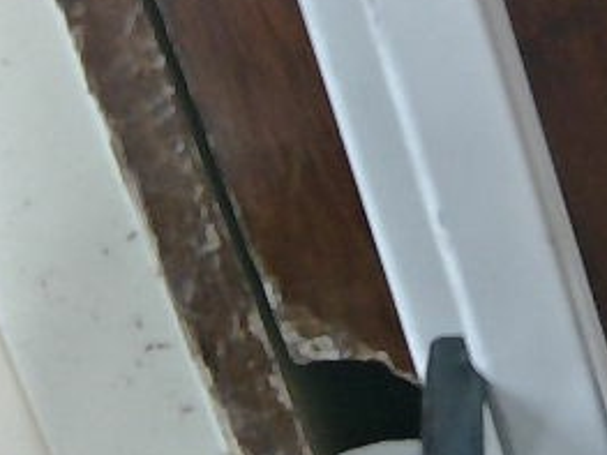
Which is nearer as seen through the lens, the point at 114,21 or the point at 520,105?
the point at 520,105

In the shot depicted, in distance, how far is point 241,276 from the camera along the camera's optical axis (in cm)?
17.3

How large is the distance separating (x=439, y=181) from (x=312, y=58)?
0.129 ft

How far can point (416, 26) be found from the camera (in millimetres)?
135

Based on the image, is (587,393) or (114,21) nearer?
(587,393)

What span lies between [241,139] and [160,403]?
0.149 ft

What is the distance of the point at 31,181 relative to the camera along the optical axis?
178 mm

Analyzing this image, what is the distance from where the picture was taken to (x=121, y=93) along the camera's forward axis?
6.67 inches

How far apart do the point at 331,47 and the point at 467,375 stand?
0.174ft

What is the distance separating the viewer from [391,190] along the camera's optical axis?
0.159m

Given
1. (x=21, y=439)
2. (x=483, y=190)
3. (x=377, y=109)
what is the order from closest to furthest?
(x=483, y=190)
(x=377, y=109)
(x=21, y=439)

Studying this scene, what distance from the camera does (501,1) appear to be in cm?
16.0

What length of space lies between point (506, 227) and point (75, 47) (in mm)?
74

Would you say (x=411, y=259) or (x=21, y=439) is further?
(x=21, y=439)

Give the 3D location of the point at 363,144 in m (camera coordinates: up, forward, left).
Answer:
(0.012, 0.161, -0.009)

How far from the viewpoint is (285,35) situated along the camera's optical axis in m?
0.167

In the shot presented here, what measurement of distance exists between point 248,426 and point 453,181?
0.061 metres

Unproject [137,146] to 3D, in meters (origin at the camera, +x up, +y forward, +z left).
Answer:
(0.013, 0.171, 0.025)

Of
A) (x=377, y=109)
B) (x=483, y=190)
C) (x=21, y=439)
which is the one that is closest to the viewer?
(x=483, y=190)

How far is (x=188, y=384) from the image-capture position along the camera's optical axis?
0.183 meters

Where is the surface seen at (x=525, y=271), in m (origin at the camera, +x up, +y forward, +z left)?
(-0.006, 0.138, -0.028)

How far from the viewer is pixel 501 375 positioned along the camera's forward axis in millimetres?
140
